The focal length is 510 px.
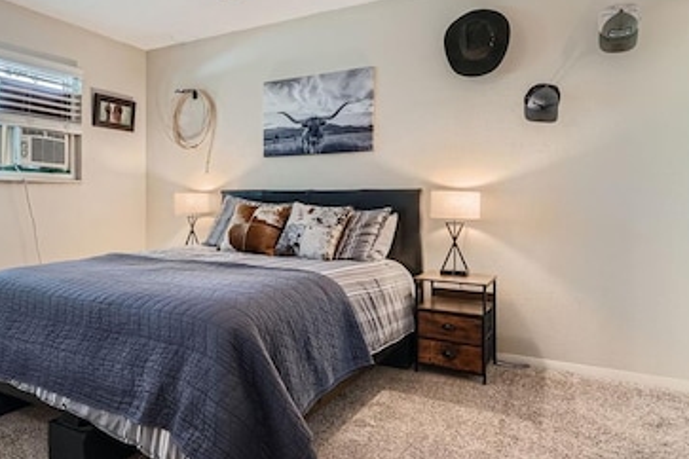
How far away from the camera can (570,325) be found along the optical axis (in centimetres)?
336

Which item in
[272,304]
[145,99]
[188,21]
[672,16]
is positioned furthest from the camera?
[145,99]

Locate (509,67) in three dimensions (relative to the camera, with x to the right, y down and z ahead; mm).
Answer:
(1005, -1035, 3380)

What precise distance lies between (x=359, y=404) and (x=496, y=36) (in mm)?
2349

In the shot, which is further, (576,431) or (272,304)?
(576,431)

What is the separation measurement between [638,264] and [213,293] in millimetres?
2493

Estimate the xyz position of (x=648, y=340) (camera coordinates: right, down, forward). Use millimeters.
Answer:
(1640, 600, 3213)

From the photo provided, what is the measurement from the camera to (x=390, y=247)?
3.52 metres

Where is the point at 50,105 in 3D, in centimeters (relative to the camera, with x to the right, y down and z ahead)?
(-231, -98, 364)

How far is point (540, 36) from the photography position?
3.31 metres

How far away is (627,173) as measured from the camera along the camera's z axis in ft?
10.5

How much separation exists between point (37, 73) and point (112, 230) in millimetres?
1465

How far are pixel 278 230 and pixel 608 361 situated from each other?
2.09m

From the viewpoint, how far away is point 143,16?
3.68m

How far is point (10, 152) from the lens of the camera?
3.35 meters

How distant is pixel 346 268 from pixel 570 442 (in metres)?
1.25

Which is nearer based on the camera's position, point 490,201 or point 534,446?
point 534,446

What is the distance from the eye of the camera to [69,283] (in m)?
1.99

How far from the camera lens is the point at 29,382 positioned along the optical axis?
1.86 m

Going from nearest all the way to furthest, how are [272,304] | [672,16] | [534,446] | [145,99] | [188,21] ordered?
[272,304] → [534,446] → [672,16] → [188,21] → [145,99]

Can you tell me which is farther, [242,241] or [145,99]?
[145,99]

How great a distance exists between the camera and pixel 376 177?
3.80 m

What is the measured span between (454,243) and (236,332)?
7.29 ft
